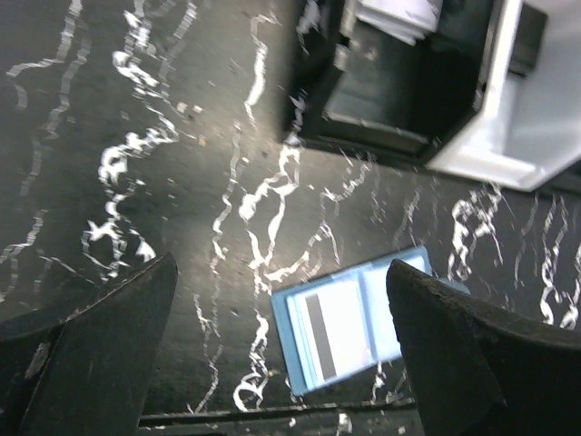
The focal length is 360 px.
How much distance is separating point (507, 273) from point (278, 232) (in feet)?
0.876

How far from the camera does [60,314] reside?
85 millimetres

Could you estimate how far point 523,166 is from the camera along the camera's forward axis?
12.34 inches

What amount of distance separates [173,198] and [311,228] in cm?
11.8

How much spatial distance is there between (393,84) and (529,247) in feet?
0.801

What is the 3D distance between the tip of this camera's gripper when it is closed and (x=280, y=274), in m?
0.164

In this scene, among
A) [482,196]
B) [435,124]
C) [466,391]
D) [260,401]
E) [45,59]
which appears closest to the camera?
[466,391]

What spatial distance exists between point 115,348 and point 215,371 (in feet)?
0.755

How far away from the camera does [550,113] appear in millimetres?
320

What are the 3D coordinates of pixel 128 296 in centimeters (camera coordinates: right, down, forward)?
(-4.6, 2.2, 10.5)

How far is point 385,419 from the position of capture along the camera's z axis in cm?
37.0

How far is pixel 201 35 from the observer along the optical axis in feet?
0.872

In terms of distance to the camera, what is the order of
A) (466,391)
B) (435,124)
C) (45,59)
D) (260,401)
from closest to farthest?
(466,391), (45,59), (435,124), (260,401)

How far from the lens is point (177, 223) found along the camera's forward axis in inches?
11.03

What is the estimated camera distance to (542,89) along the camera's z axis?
1.086ft

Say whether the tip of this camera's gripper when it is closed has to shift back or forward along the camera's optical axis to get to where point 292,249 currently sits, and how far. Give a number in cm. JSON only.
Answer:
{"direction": "forward", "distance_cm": 16.1}

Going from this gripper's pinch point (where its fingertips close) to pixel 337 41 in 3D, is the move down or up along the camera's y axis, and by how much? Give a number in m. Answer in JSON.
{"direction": "up", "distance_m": 0.131}

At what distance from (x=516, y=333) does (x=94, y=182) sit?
0.269 metres

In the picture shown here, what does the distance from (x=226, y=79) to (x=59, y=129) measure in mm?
125

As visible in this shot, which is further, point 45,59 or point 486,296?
point 486,296

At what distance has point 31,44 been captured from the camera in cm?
23.6

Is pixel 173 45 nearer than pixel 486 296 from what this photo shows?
Yes

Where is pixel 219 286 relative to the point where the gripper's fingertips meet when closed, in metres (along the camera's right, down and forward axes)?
(-0.052, 0.036, 0.148)

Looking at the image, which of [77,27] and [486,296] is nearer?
[77,27]

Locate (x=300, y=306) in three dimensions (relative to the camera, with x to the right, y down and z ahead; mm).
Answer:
(14, 75, 312)

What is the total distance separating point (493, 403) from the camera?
2.86 inches

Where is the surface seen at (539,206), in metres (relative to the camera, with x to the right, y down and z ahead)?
(0.281, -0.015, 0.387)
